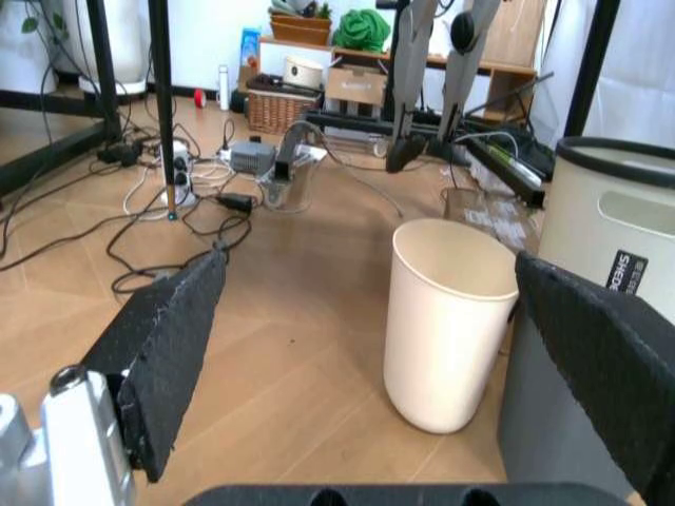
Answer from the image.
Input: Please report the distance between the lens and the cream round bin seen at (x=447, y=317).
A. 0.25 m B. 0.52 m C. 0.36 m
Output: B
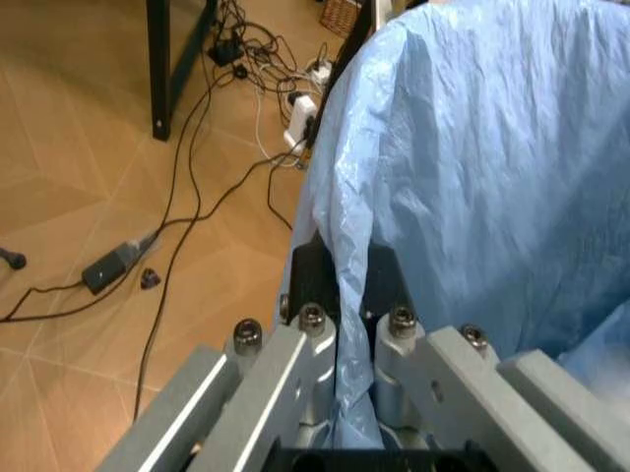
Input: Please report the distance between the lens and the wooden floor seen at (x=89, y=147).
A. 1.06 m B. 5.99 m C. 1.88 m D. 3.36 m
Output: A
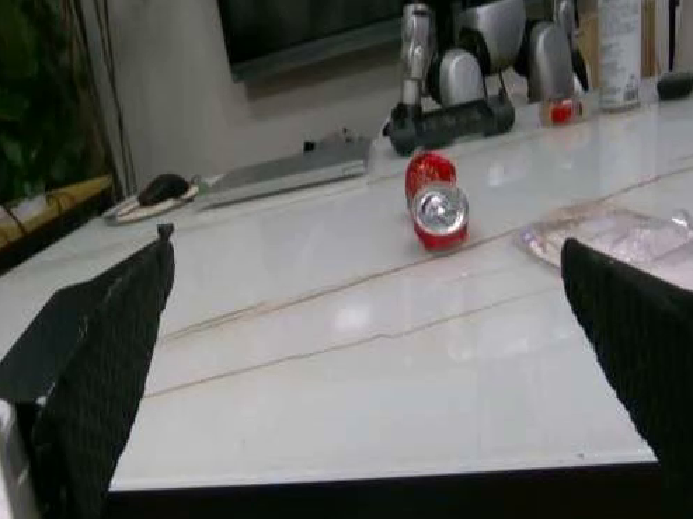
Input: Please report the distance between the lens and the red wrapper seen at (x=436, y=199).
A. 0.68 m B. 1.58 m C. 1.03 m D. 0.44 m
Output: D
